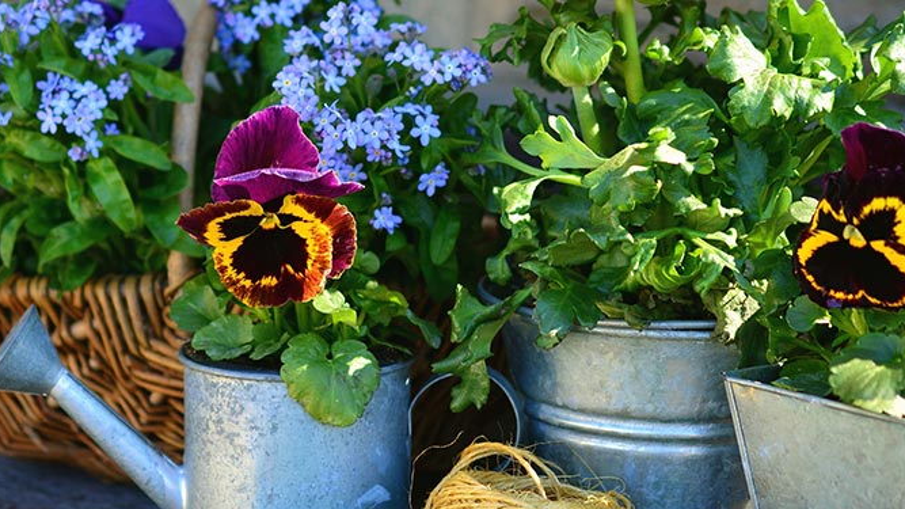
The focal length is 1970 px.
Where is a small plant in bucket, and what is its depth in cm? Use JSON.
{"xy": [291, 274], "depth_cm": 72.5}
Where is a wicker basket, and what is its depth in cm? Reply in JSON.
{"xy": [87, 346], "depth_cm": 89.5}
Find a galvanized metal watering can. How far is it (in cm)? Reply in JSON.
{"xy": [242, 454], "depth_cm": 77.3}
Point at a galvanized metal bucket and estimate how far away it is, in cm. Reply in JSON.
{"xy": [647, 433], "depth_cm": 76.2}
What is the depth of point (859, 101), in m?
0.739
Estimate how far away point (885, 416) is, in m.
0.664
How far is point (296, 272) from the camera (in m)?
0.724
